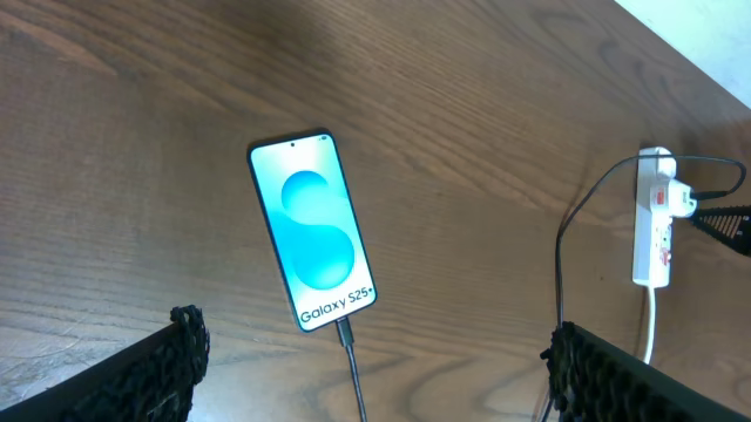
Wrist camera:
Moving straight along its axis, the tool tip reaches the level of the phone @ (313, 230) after 8.1 in.
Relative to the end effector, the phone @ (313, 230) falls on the left.
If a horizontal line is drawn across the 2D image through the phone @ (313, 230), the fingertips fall below it.
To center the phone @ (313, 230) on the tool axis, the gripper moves 2.1 in left and 3.2 in down.
